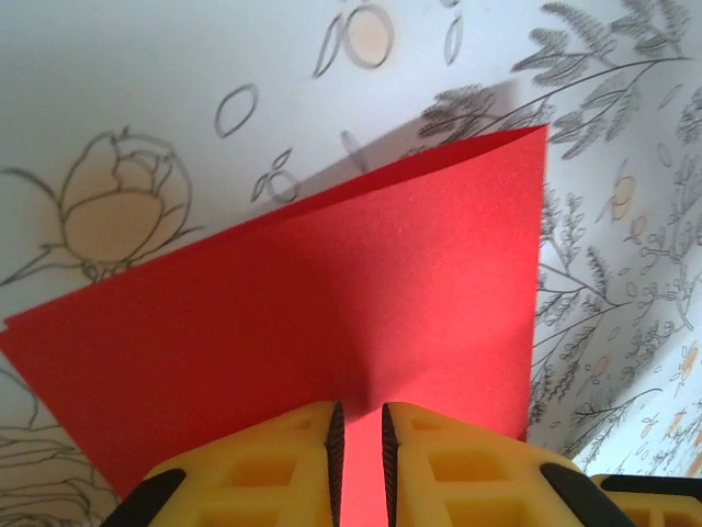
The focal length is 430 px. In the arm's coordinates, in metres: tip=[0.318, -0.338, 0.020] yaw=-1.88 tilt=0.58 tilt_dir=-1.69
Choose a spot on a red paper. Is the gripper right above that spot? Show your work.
Red paper: at (384, 288)
Spot straight below the gripper: (358, 415)
Offset right in the image ~ 0.005 m
Offset up in the image ~ 0.030 m
Image right, in the arm's axes = (cos(yaw), sin(yaw)) = (cos(-1.88), sin(-1.88)) = (-0.304, -0.953)
Image up, in the arm's axes = (-sin(yaw), cos(yaw)) = (0.953, -0.304)
Move = offset right * image right + offset up * image up = 0.005 * (-0.304, -0.953) + 0.030 * (0.953, -0.304) = (0.027, -0.014) m
Target = tip + move = (0.318, -0.338) + (0.027, -0.014) = (0.345, -0.352) m
Length of the move = sqrt(0.027**2 + (-0.014)**2) = 0.030 m
Lined up (within 0.02 m)? 0.030 >= 0.02, so no
